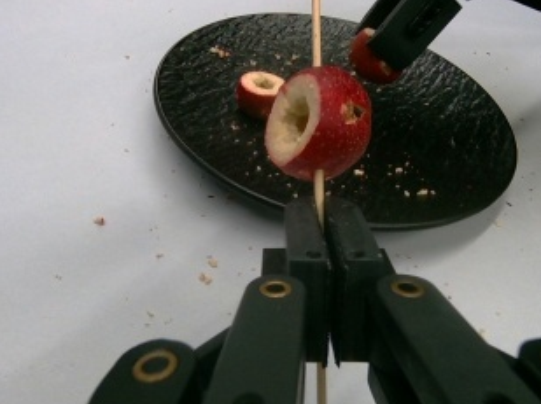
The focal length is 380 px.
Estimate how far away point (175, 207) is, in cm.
17.8
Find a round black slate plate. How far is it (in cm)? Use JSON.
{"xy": [433, 172], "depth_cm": 20.1}
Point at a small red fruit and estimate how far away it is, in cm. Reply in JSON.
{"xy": [317, 132], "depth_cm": 8.3}
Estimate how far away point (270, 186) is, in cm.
16.8
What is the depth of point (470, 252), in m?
0.185
